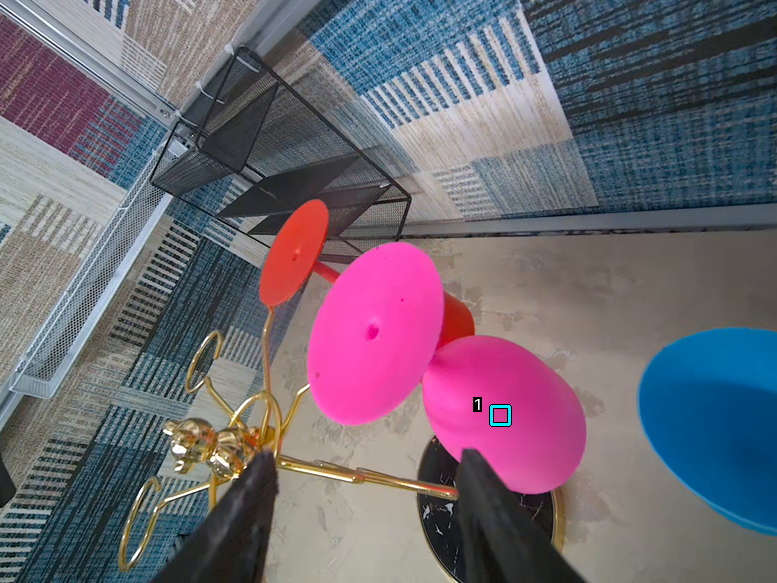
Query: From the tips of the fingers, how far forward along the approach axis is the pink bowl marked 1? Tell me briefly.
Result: Still 6.4 centimetres.
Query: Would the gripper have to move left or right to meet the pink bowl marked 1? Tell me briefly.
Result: Should be right.
